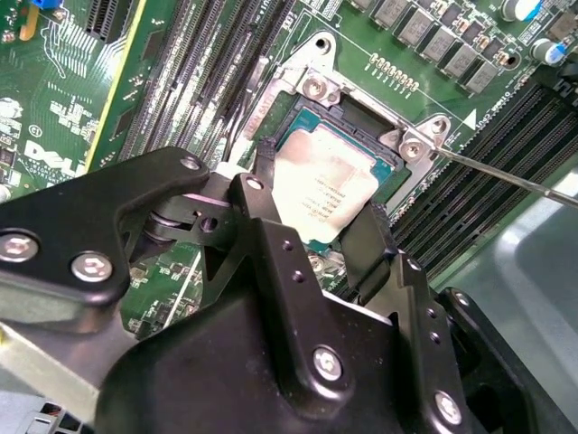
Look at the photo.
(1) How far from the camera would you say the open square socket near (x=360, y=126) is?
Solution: approximately 14.2cm
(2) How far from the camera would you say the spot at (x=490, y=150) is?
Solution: approximately 14.6cm
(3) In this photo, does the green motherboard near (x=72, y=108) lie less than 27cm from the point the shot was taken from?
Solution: yes
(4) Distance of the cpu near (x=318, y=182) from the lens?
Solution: approximately 14.3cm
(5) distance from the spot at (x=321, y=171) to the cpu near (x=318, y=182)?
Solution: approximately 0.5cm
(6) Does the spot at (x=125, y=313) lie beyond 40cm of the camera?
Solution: no
